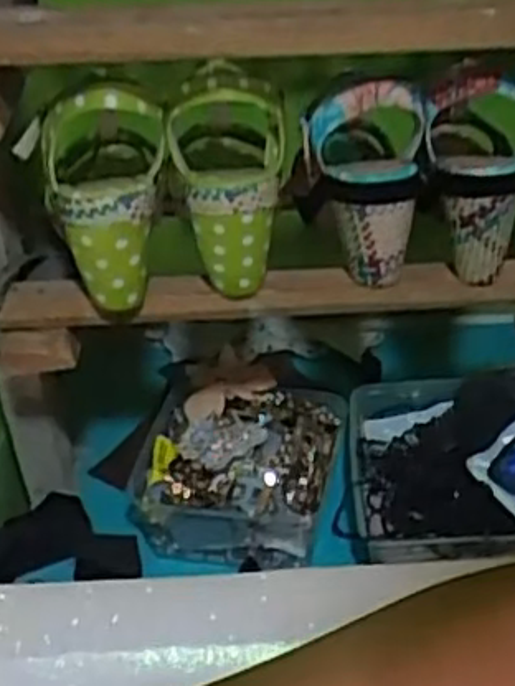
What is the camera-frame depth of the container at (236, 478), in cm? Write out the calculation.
Opposite edges: (132, 478), (331, 478)
True span across the line of sight ≈ 17.3 cm
Span in pixels = 331 - 132 = 199 px
Focal length ≈ 970 px
Distance from the camera = focal length × true span / span in pixels = 970 × 17.3 / 199 = 84.3 cm
